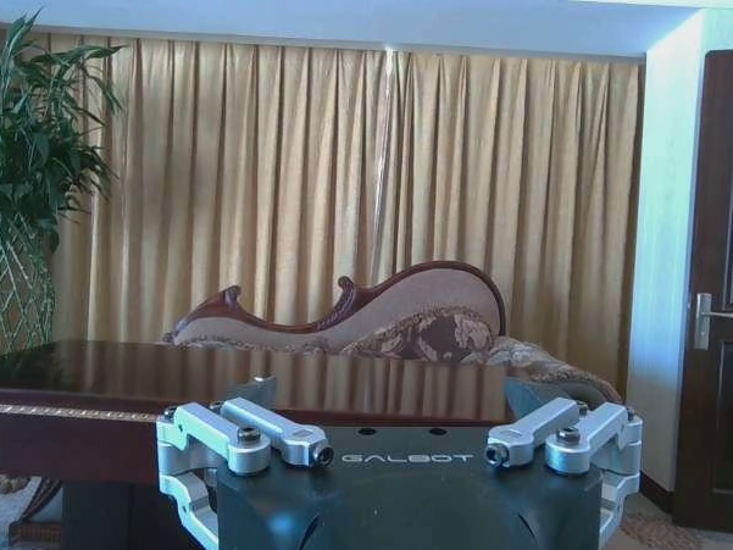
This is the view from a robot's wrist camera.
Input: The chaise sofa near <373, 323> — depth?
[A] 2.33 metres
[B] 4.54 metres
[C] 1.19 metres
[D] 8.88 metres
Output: A
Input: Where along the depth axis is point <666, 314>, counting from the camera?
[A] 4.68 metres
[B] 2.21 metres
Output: B
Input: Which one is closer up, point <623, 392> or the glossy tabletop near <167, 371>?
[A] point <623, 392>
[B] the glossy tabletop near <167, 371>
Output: B
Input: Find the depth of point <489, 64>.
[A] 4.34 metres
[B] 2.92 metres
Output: B
